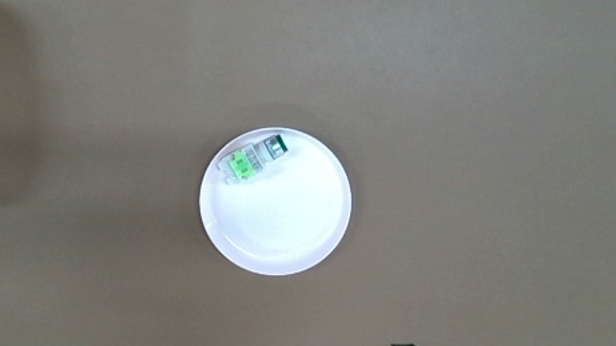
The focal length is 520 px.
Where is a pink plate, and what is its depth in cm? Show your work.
Position in the image: (289, 233)
Edges: (222, 148), (328, 254)
Size in the image = √((328 - 222)² + (254 - 148)²) = 150 px
Actual size ≈ 18.4 cm
Distance = focal length × actual size / size in the image = 520 × 18.4 / 150 = 63.8 cm
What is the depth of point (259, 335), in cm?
68.0
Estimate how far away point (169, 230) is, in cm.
66.1
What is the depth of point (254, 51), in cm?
61.9
